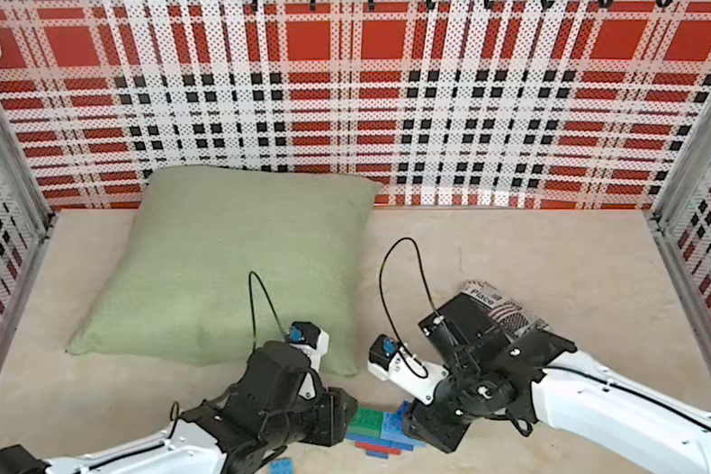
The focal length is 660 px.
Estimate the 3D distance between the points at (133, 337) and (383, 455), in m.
0.394
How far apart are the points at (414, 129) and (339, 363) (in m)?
0.473
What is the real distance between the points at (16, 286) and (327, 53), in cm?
69.2
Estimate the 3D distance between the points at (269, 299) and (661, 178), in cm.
83.2
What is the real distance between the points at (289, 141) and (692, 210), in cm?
74.4
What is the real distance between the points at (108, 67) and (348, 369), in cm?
60.8
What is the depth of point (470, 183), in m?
1.270
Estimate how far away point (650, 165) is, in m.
1.202
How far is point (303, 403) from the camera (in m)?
0.787
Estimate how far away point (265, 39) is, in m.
1.014
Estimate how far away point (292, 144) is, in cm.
118.6
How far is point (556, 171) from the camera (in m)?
1.232
